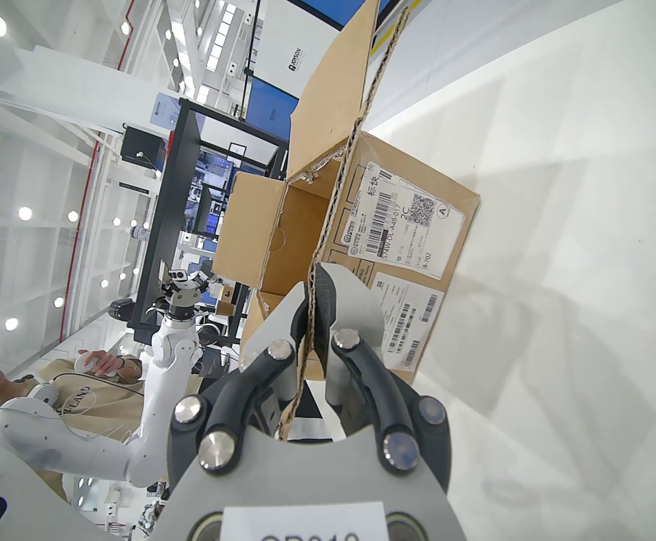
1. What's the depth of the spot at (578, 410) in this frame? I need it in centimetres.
15.2 centimetres
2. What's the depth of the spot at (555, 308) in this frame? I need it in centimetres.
17.9 centimetres
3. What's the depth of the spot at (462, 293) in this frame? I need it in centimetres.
25.7 centimetres
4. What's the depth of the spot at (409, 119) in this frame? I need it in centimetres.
42.4 centimetres
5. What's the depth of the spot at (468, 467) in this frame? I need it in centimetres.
21.0 centimetres
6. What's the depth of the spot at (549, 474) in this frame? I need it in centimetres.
15.7 centimetres
